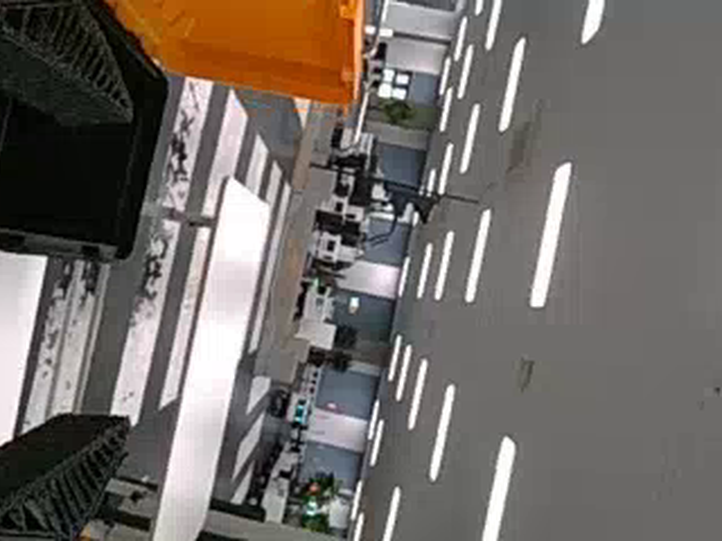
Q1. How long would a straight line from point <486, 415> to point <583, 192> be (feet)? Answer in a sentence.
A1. The estimated distance from point <583, 192> to point <486, 415> is 7.9 feet.

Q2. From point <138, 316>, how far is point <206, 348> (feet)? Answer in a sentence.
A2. From point <138, 316> to point <206, 348> it is 4.8 feet.

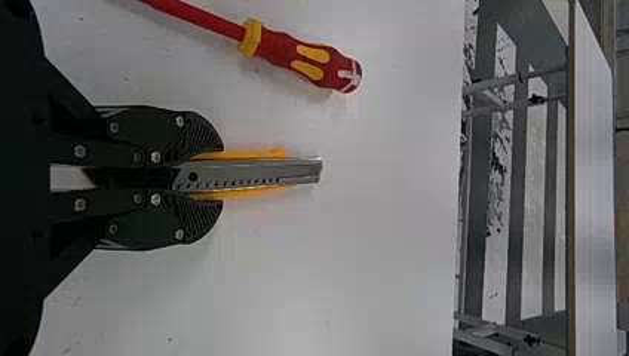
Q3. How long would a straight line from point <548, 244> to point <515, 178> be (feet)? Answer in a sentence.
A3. The estimated distance from point <515, 178> to point <548, 244> is 3.0 feet.

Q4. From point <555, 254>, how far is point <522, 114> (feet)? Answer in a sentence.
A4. From point <555, 254> to point <522, 114> it is 4.7 feet.

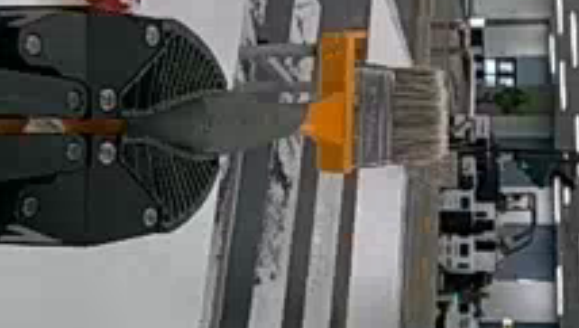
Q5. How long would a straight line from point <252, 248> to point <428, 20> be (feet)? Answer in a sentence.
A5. The estimated distance from point <428, 20> to point <252, 248> is 17.9 feet.

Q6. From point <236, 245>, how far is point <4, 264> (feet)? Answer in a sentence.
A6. From point <236, 245> to point <4, 264> it is 7.0 feet.

